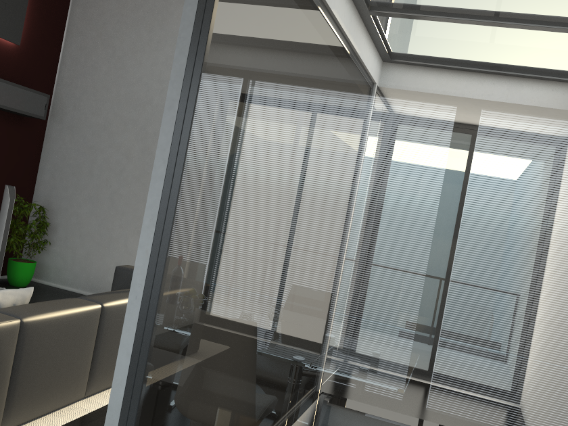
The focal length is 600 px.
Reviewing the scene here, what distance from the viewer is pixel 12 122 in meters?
7.08

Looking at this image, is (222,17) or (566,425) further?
(222,17)

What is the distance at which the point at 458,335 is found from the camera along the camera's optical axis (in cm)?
171

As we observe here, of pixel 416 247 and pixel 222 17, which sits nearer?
pixel 416 247

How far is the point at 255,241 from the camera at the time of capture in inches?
75.1

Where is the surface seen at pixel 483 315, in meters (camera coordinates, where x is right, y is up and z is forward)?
(0.57, -0.29, 1.69)

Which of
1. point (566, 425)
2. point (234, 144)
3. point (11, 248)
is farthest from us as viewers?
point (11, 248)

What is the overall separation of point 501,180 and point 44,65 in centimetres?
694

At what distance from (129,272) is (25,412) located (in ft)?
7.50

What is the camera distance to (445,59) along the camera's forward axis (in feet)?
5.75

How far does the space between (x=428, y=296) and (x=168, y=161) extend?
94 centimetres

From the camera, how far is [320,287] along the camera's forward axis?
1.84 metres

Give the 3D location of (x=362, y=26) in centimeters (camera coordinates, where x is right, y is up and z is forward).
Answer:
(24, 58, 183)

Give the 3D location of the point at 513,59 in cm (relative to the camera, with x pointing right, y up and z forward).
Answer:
(66, 44, 170)

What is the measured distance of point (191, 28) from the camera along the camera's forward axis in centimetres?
200

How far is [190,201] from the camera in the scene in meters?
1.98

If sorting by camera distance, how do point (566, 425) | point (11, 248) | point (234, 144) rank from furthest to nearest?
point (11, 248), point (234, 144), point (566, 425)

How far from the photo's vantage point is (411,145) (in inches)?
69.8

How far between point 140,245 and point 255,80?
0.67 meters

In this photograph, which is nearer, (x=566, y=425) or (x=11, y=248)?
(x=566, y=425)

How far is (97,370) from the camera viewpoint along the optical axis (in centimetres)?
411

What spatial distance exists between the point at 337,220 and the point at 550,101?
70 cm

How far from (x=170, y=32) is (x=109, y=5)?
37.4 inches
